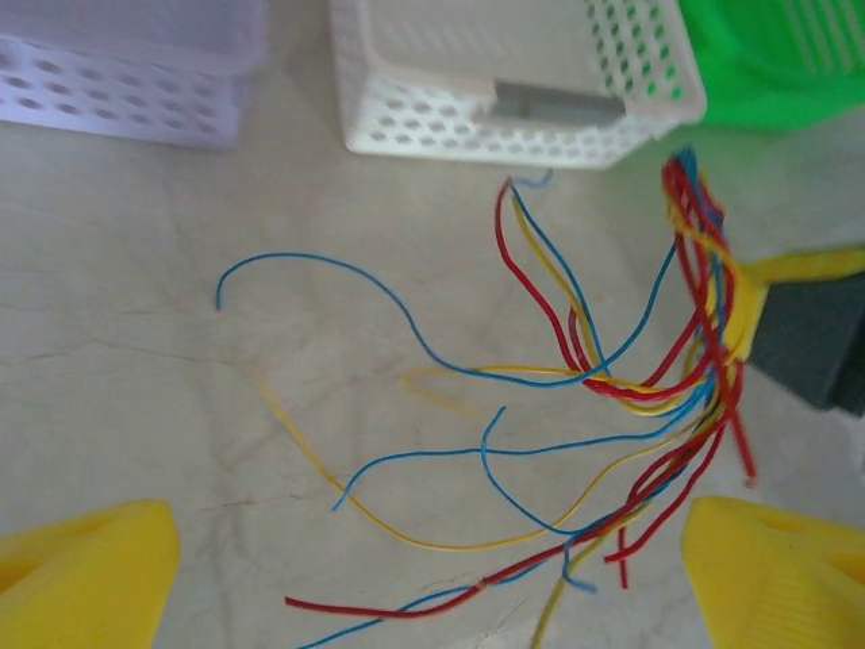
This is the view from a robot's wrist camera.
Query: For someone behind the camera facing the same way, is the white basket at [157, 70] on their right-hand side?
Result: No
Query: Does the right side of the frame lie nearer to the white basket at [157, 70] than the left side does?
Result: No
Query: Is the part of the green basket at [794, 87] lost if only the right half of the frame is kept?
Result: No
